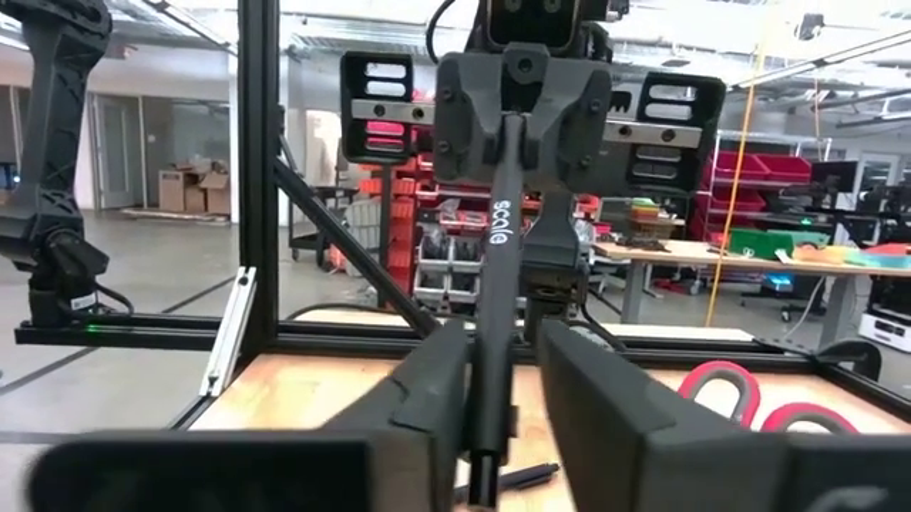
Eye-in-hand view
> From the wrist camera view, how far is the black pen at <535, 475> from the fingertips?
~289 mm.
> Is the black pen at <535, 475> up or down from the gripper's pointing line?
Down.
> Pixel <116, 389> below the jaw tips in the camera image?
Yes.
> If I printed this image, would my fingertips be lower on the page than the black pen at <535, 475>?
No.
